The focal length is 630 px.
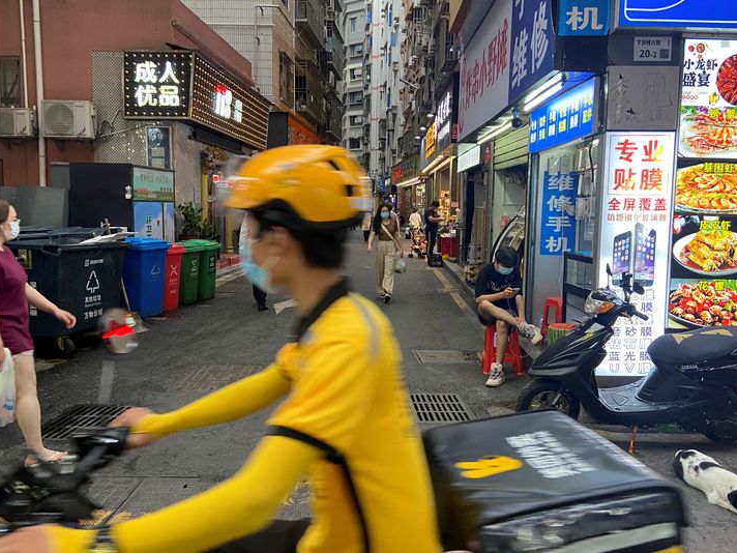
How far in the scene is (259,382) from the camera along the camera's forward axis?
1.77m

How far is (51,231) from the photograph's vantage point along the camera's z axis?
8.48 metres

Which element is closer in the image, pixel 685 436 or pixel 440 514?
pixel 440 514

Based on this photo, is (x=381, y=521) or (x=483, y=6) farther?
(x=483, y=6)

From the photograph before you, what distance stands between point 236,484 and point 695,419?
4660mm

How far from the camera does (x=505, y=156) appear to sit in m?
11.4

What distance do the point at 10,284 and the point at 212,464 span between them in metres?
1.87

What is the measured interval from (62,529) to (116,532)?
0.10 m

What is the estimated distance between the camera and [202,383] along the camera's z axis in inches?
256

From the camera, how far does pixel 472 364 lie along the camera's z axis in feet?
24.5

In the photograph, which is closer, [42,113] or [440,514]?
[440,514]

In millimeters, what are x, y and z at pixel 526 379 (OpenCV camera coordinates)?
(1745, 1138, 6873)

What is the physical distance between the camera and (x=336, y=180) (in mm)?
1414

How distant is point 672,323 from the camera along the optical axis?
6091mm

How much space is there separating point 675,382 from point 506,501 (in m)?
4.06

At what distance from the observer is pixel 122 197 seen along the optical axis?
37.5 feet

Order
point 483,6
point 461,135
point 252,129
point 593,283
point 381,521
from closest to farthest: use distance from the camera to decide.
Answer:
1. point 381,521
2. point 593,283
3. point 483,6
4. point 461,135
5. point 252,129

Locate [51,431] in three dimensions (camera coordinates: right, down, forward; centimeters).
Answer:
(-260, 127, 520)

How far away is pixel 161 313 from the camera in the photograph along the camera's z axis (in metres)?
10.2

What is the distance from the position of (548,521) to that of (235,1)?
25.5 metres

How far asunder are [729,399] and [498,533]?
13.8 ft

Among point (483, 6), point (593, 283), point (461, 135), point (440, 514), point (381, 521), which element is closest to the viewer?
point (381, 521)

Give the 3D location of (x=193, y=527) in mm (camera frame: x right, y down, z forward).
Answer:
(-329, 471, 1181)
